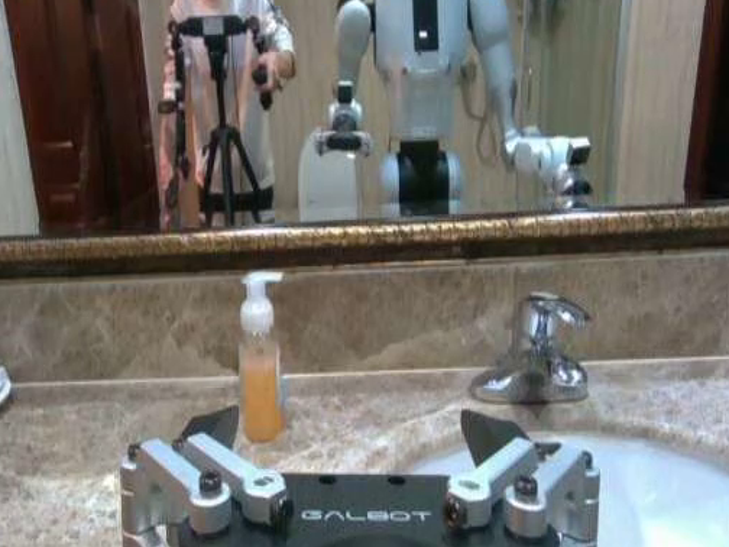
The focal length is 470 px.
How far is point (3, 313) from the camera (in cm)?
69.6
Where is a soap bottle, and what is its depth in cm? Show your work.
Position in the image: (258, 353)
Edge pixels: (239, 357), (278, 357)
Span in pixels = 278 - 239 = 39 px
Real span ≈ 4.9 cm
Depth = focal length * real span / span in pixels = 470 * 4.9 / 39 = 59.1 cm
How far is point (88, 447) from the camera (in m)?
0.58
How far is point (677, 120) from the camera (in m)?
1.88
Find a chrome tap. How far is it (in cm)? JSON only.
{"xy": [534, 372], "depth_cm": 60.4}
